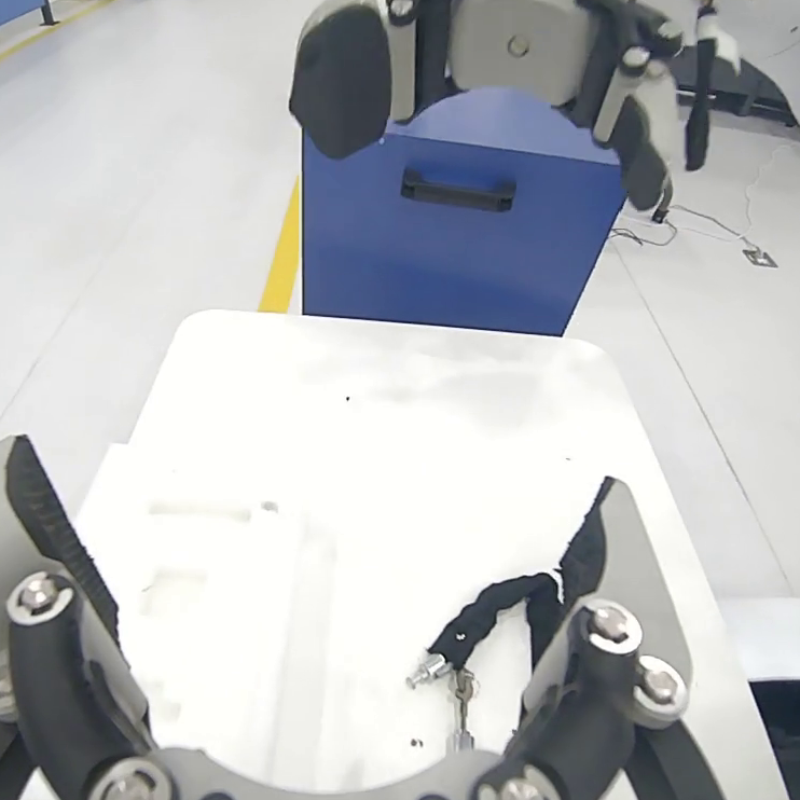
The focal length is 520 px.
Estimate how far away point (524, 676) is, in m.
0.426
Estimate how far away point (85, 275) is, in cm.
185.6
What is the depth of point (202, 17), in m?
4.291
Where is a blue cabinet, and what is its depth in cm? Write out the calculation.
Pixel: (447, 234)
Endpoints: (302, 193), (613, 220)
Span in the image = sqrt((613 - 302)^2 + (220 - 193)^2) = 312 px
Actual span ≈ 40.5 cm
Distance = focal length * actual span / span in the image = 520 * 40.5 / 312 = 67.5 cm
